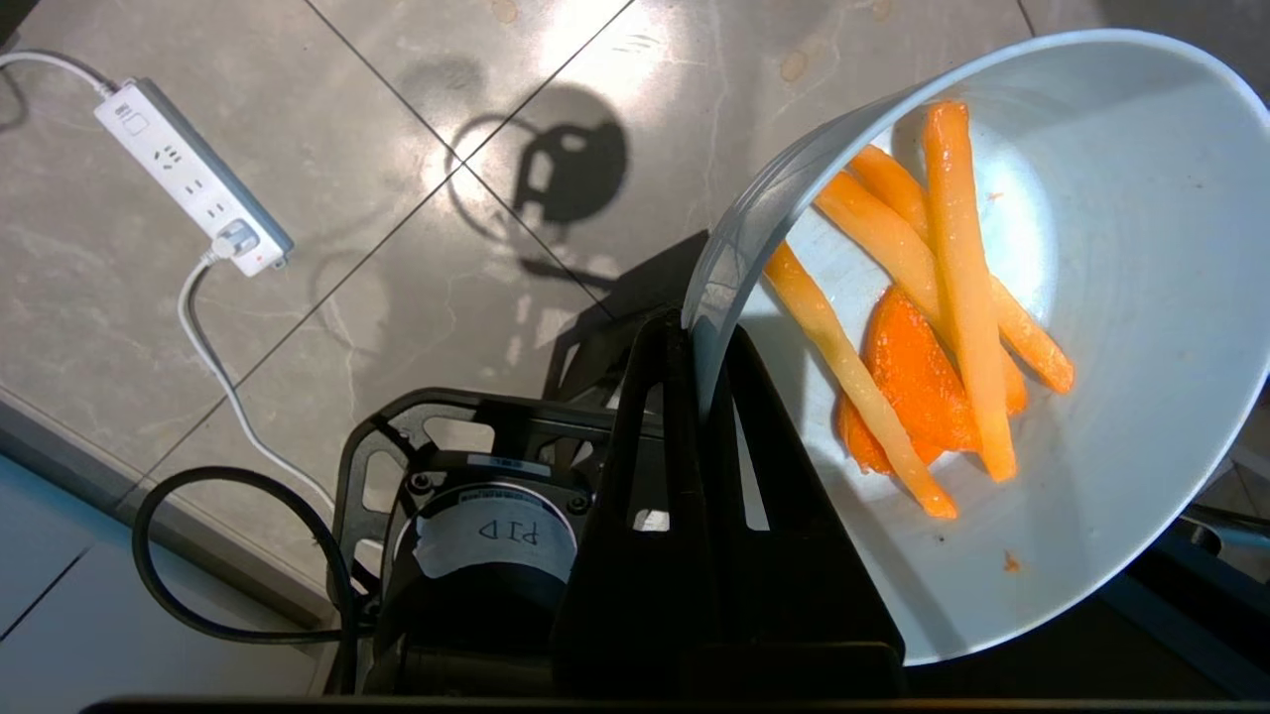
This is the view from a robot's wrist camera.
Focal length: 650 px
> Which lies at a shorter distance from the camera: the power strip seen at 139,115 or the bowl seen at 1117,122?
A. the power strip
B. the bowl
B.
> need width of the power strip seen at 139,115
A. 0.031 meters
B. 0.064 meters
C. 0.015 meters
B.
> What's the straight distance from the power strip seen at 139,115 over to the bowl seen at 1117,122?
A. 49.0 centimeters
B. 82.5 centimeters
B.
